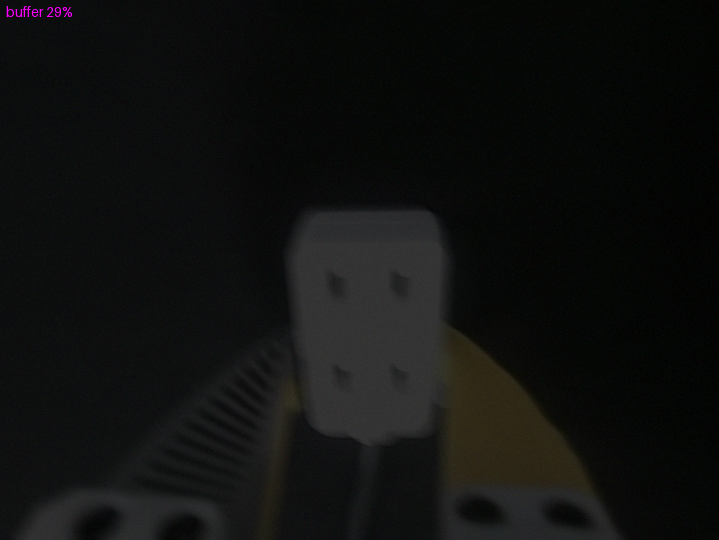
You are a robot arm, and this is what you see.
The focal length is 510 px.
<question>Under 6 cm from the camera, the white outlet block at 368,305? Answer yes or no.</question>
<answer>no</answer>
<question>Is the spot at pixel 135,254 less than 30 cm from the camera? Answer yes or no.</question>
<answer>yes</answer>
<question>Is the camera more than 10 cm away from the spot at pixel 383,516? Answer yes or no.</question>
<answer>yes</answer>
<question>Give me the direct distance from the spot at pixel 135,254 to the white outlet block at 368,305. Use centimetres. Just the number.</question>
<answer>7.4</answer>
